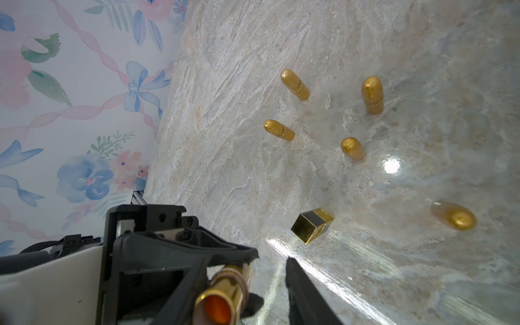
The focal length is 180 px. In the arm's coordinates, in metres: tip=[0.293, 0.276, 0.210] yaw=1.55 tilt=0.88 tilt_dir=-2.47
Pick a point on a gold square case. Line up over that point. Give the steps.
Gold square case: pixel (312, 225)
Going straight down, the gripper lands at: (249, 266)
Gap right in the image ≈ -0.009 m, after correcting for the viewing angle (in raw pixels, the point is right of the landing spot)
Gap up in the image ≈ 0.005 m
Image right, in the arm's axes = (cos(yaw), sin(yaw)) = (cos(1.55), sin(1.55)) = (0.021, 1.000)
Image up, in the arm's axes = (-sin(yaw), cos(yaw)) = (-1.000, 0.021)
Move = gap right × image right + gap up × image up = -0.009 × (0.021, 1.000) + 0.005 × (-1.000, 0.021) = (-0.005, -0.009) m
Target = tip + move = (0.293, 0.276) + (-0.005, -0.009) = (0.288, 0.267) m
Distance to move = √((-0.005)² + (-0.009)²) = 0.010 m
Lined up before moving (within 0.02 m)? 0.010 < 0.02, so yes
